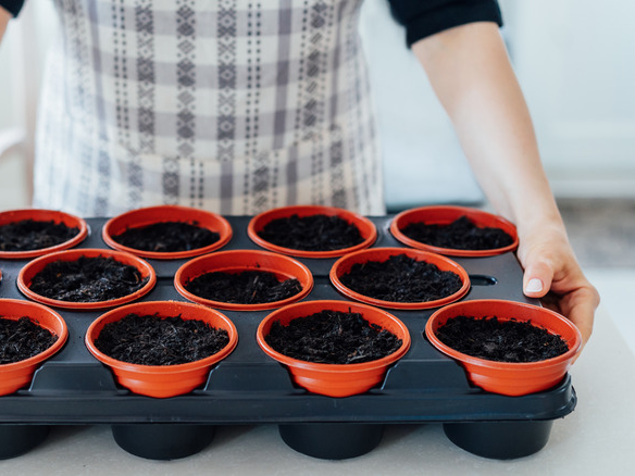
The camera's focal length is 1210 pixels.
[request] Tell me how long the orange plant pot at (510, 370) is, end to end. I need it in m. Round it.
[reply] Around 0.11 m long.
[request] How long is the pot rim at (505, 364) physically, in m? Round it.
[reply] 0.11 m.
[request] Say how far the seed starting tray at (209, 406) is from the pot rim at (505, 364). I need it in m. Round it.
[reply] 0.21 m or so.
